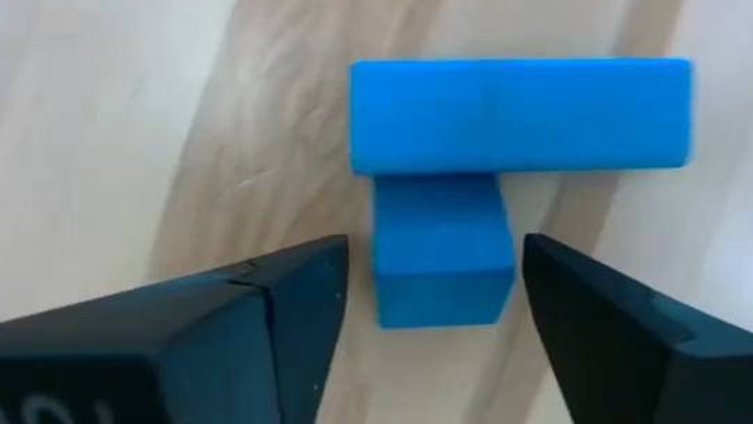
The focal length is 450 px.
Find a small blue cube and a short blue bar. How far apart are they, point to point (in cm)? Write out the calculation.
Small blue cube: at (442, 247), depth ≈ 9.8 cm
Short blue bar: at (520, 115), depth ≈ 9.9 cm
Offset in the image plane ≈ 3.4 cm
Depth offset = 9.9 - 9.8 = 0.1 cm
Total distance = sqrt(offset in the image plane^2 + depth offset^2) = sqrt(3.4^2 + 0.1^2) = 3.4 cm
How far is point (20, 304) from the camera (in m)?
0.114
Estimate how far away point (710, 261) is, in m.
0.120
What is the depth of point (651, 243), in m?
0.119
